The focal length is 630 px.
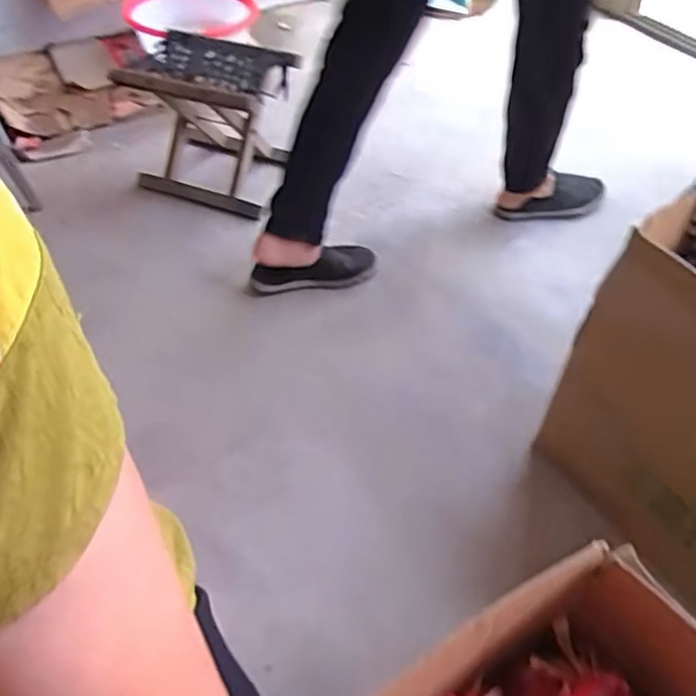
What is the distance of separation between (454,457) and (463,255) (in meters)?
0.470

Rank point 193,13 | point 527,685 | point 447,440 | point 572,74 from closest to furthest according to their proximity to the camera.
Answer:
point 527,685, point 447,440, point 572,74, point 193,13

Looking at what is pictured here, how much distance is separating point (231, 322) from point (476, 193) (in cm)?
64.6

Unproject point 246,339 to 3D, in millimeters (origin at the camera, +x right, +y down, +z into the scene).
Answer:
(-187, -17, 1168)

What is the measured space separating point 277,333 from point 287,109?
535mm

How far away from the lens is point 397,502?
3.128 feet

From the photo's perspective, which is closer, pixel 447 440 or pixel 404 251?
pixel 447 440

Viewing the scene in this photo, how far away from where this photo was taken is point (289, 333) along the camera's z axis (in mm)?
1182

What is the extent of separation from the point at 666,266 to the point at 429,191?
2.745 feet

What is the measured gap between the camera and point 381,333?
46.60 inches

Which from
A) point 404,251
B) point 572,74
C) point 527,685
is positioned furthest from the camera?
point 404,251

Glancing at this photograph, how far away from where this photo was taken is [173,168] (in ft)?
5.107

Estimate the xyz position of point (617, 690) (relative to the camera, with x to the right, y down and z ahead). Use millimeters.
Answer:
(250, 317, 587)

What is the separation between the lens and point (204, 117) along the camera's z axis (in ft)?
4.585

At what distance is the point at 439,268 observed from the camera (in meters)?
1.280

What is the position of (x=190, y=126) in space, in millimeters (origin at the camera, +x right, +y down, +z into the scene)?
(-373, -522, 1498)

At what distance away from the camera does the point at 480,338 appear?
1.164m

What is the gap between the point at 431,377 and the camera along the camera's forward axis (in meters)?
1.114

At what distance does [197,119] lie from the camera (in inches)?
55.55

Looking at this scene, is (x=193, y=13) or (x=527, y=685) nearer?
(x=527, y=685)

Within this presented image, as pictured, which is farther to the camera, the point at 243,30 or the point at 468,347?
the point at 243,30

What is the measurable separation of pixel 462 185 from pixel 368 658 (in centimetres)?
103.5

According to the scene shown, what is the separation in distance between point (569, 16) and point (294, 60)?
536 millimetres
